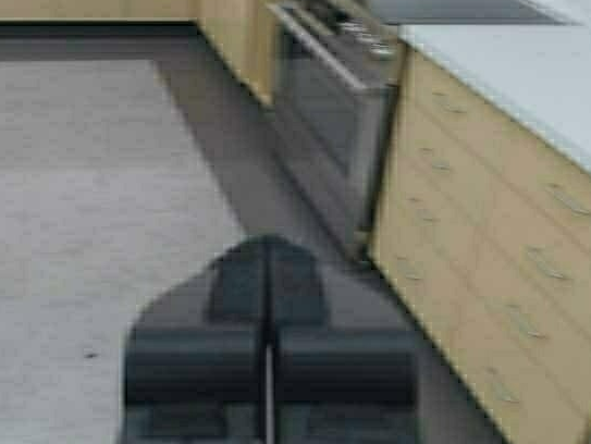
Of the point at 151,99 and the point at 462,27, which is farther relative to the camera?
the point at 151,99

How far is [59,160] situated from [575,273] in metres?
1.870

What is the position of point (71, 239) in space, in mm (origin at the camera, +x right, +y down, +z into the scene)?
(-691, 55, 2214)

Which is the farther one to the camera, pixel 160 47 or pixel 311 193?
pixel 160 47

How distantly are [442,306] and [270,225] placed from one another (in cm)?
72.8

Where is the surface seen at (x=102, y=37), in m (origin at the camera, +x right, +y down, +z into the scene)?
(-0.988, -0.948, 3.697)

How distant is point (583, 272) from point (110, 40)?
2923mm

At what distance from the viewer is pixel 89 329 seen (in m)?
1.899

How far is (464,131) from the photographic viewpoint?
66.91 inches

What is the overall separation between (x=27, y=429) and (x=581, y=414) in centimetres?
117.9

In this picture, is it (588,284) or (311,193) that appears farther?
(311,193)

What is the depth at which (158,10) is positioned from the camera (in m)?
3.722

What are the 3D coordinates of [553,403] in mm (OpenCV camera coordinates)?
(533, 375, 1507)

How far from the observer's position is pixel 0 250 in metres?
2.122

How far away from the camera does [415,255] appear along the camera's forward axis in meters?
1.970

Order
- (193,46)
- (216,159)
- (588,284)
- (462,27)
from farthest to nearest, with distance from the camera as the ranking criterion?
(193,46)
(216,159)
(462,27)
(588,284)

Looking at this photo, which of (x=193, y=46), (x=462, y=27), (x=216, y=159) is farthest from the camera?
(x=193, y=46)

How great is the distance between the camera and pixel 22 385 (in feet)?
5.598

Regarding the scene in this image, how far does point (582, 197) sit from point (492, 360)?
1.621ft

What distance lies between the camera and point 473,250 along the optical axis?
5.626ft

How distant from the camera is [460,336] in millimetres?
1807

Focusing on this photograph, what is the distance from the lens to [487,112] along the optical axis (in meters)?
1.613

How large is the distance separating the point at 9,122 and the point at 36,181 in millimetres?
470
